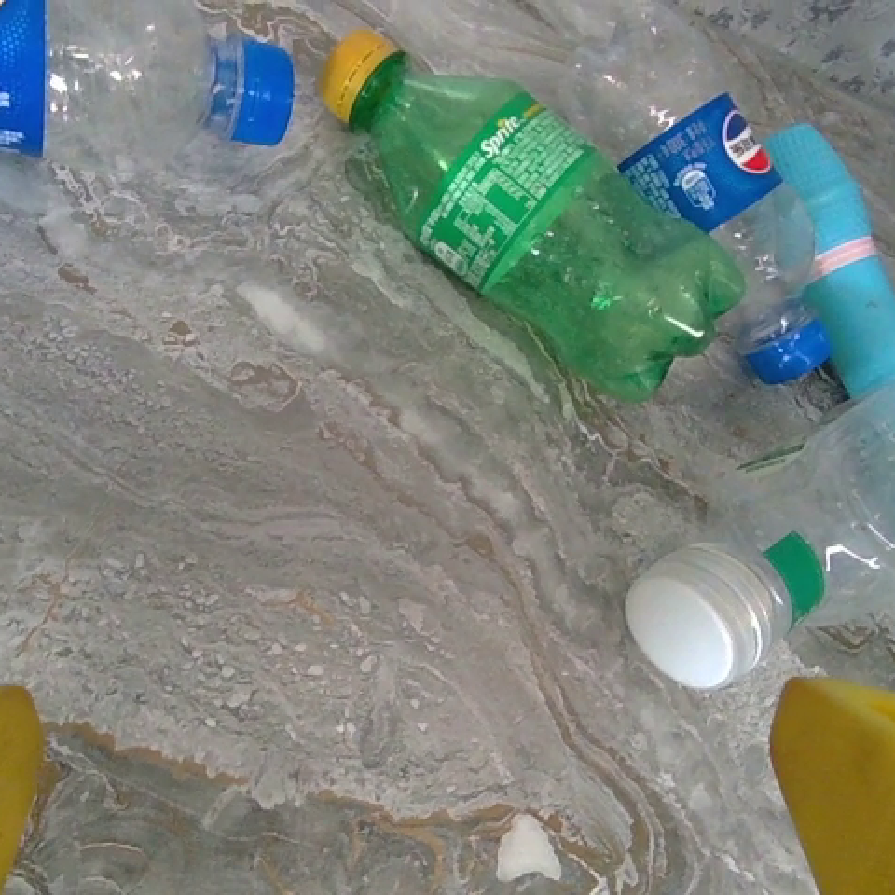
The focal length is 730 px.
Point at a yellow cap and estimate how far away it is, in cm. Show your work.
Position in the image: (364, 51)
Endpoints: (326, 105), (378, 34)
Apparent size = √((378 - 326)² + (105 - 34)²) = 88 px
Actual size ≈ 2.9 cm
Distance from the camera = focal length · actual size / apparent size = 730 · 2.9 / 88 = 24.1 cm
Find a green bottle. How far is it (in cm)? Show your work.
Position in the image: (504, 194)
Endpoints: (330, 58), (699, 351)
Apparent size = √((699 - 330)² + (351 - 58)²) = 471 px
Actual size ≈ 15.9 cm
Distance from the camera = focal length · actual size / apparent size = 730 · 15.9 / 471 = 24.6 cm
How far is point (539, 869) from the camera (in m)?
0.211
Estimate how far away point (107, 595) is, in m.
0.191
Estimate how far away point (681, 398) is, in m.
0.300
